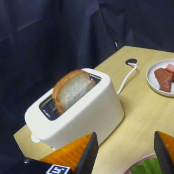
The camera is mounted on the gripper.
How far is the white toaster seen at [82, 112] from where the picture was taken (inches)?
It's 10in away.
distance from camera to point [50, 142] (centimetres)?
Close to 24cm.
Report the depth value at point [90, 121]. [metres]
Close to 0.28m.
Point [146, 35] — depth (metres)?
Approximately 0.81m.
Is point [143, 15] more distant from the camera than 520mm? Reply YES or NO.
YES
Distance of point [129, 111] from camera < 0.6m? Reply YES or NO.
YES
